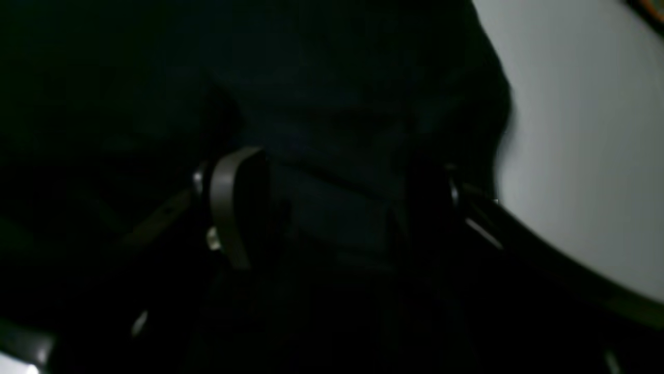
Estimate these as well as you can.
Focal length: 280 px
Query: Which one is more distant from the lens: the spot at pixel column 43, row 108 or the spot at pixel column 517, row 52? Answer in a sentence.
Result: As for the spot at pixel column 43, row 108 and the spot at pixel column 517, row 52, the farther away is the spot at pixel column 517, row 52.
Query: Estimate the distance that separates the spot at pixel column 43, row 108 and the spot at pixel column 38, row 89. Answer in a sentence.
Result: The distance from the spot at pixel column 43, row 108 to the spot at pixel column 38, row 89 is 1.3cm.
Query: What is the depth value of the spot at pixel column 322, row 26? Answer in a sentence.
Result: The range from the camera to the spot at pixel column 322, row 26 is 20.2cm.
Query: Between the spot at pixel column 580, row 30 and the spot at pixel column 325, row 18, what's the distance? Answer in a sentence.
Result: Going straight from the spot at pixel column 580, row 30 to the spot at pixel column 325, row 18 covers 23.8cm.
